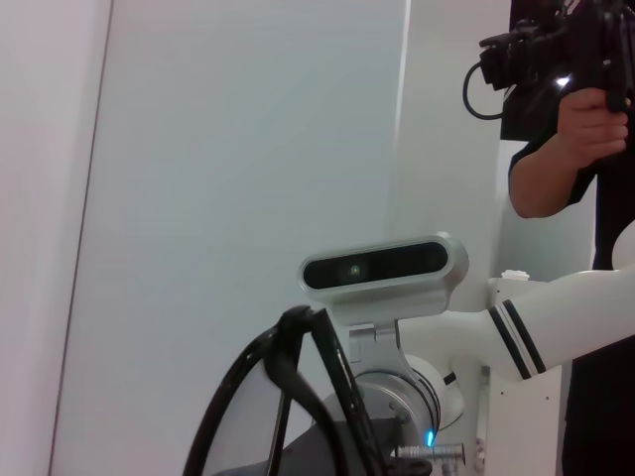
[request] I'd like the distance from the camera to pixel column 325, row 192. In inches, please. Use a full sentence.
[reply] The depth of pixel column 325, row 192 is 29.1 inches.
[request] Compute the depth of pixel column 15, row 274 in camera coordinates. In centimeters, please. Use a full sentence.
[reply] Looking through the camera, pixel column 15, row 274 is about 63.6 centimeters away.
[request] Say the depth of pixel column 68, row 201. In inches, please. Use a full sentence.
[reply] The depth of pixel column 68, row 201 is 28.7 inches.
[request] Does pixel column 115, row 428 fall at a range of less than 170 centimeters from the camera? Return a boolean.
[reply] True
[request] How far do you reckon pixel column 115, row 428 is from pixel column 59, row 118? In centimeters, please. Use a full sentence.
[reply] distance from pixel column 115, row 428 to pixel column 59, row 118 is roughly 37.9 centimeters
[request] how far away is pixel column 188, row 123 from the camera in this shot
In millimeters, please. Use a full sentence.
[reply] Pixel column 188, row 123 lies at roughly 761 millimeters from the camera.
